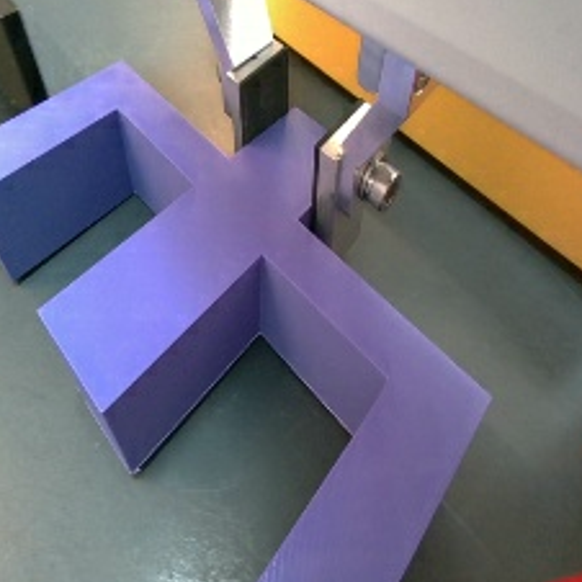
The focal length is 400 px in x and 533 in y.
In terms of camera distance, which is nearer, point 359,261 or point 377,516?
point 377,516

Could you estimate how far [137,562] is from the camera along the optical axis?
10.3 centimetres

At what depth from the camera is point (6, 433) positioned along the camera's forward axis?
0.11 m

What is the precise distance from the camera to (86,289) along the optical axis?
0.11 m

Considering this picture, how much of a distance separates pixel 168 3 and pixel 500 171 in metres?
0.19

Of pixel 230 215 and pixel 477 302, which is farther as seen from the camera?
pixel 477 302

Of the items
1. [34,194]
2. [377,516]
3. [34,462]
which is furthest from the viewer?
[34,194]

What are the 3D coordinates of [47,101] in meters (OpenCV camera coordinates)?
(-0.093, -0.055, 0.149)

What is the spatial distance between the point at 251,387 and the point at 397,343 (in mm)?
47

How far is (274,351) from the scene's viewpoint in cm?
13.4

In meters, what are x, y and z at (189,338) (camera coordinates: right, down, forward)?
(-0.028, 0.010, 0.110)

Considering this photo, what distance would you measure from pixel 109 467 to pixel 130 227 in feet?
0.25

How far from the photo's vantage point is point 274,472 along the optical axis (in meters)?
0.12

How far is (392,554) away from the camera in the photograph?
85 mm

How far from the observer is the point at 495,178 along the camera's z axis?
165 millimetres

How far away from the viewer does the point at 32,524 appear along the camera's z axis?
104 millimetres

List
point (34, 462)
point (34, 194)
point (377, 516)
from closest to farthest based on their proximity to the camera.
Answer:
point (377, 516), point (34, 462), point (34, 194)

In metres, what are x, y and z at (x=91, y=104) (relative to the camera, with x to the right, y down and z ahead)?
(-0.077, -0.054, 0.151)

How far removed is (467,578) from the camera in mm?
109

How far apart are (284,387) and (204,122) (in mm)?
106

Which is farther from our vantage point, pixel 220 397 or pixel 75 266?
pixel 75 266

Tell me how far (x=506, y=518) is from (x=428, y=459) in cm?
4.1

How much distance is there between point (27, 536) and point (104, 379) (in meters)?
0.04
